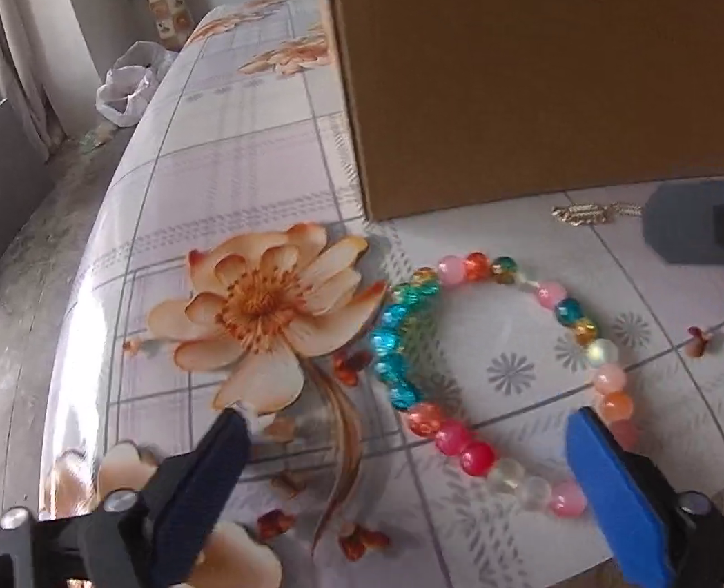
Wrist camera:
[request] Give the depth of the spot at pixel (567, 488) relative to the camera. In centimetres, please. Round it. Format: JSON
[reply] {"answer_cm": 10}
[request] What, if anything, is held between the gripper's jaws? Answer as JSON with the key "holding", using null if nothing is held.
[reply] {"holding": null}
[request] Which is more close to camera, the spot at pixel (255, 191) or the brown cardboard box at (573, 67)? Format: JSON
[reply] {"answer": "brown cardboard box at (573, 67)"}
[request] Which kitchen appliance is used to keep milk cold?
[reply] A refrigerator
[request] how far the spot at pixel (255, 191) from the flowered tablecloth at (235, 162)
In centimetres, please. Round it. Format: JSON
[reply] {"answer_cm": 3}
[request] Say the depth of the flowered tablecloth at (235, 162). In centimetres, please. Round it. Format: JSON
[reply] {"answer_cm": 22}
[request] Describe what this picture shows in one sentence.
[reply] A gripper with blue-padded jaws is over a glossy flower-patterned surface where a colorful beaded bracelet lies near a brown cardboard box.
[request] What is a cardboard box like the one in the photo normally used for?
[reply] It is normally used for packing, storing or shipping things.
